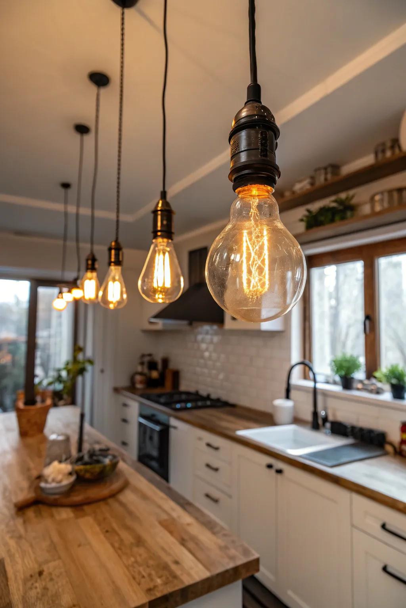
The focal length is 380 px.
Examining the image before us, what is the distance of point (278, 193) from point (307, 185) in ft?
1.38

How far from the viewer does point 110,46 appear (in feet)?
5.07

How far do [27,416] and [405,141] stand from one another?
9.39 feet

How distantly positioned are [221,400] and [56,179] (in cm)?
243

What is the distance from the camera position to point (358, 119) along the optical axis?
1918 millimetres

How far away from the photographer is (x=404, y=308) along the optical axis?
239 cm

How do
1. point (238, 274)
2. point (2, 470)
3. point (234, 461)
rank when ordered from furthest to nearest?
point (234, 461) > point (2, 470) > point (238, 274)

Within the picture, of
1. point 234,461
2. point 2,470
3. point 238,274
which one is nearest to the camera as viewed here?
point 238,274

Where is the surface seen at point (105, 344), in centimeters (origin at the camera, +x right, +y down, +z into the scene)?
(-123, 51, 483)

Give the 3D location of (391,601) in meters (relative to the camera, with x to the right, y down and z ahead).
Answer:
(0.76, 1.20, 1.55)

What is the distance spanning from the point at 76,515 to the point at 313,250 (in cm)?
225

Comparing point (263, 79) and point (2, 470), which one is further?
point (2, 470)

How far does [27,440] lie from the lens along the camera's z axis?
267 cm

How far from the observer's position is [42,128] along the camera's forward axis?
217cm

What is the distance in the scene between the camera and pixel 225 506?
2643 millimetres

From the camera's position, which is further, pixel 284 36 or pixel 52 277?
pixel 52 277

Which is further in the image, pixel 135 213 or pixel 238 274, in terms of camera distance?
pixel 135 213

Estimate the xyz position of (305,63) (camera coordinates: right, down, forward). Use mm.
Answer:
(430, -1006, 1601)

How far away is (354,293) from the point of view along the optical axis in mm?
2725

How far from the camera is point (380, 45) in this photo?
1475 millimetres

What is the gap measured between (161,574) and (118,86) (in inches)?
77.1

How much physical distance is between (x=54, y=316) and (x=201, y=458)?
3.13 meters

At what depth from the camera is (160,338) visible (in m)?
5.09
